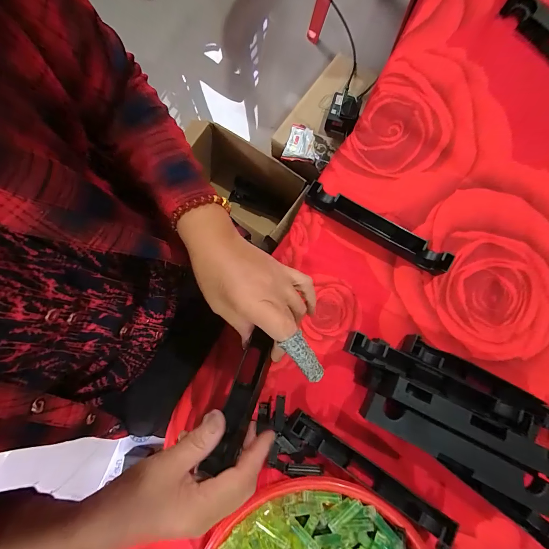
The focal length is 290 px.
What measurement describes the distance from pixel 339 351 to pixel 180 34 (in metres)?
1.823

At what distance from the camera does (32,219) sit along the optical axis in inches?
6.96

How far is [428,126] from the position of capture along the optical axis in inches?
16.19

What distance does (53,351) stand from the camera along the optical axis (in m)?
0.256

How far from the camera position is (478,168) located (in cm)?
40.4

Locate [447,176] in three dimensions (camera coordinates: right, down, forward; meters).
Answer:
(0.240, -0.135, 0.406)

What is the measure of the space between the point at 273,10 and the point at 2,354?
5.090ft

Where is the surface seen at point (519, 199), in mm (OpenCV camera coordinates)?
(332, -101, 398)

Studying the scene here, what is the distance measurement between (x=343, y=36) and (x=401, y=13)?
1.184ft

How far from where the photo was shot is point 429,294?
0.376m

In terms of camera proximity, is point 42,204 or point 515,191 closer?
point 42,204

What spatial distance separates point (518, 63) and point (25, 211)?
2.075 ft

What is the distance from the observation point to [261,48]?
4.597 feet

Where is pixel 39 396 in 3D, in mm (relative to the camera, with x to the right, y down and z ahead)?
(-194, 101, 243)

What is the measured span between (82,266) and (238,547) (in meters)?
0.312

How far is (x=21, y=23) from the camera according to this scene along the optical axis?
0.160 meters

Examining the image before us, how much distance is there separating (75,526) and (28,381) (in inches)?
4.50

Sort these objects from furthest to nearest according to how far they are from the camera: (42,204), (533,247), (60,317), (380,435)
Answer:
(533,247)
(380,435)
(60,317)
(42,204)

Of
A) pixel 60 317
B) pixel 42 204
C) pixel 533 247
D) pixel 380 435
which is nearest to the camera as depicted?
pixel 42 204

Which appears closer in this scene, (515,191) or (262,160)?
(515,191)

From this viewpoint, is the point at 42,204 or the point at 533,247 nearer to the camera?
the point at 42,204

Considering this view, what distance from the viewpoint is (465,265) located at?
38.0cm

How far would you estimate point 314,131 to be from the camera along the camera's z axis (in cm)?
76.5
